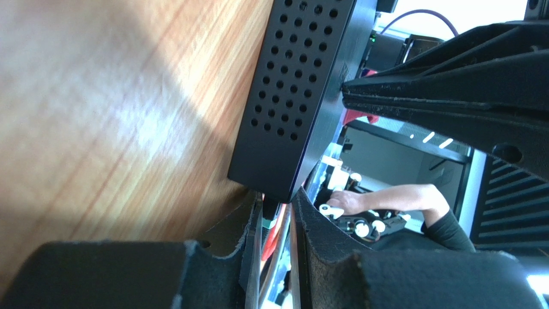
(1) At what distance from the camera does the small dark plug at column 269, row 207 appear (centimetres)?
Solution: around 12.5 centimetres
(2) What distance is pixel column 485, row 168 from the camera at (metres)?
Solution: around 3.751 metres
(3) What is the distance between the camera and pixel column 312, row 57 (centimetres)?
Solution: around 8.6 centimetres
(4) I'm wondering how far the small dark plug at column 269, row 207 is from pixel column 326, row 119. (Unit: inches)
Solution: around 1.8 inches
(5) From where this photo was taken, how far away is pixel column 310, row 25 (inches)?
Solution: around 3.4 inches
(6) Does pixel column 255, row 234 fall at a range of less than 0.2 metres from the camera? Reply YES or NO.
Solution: YES
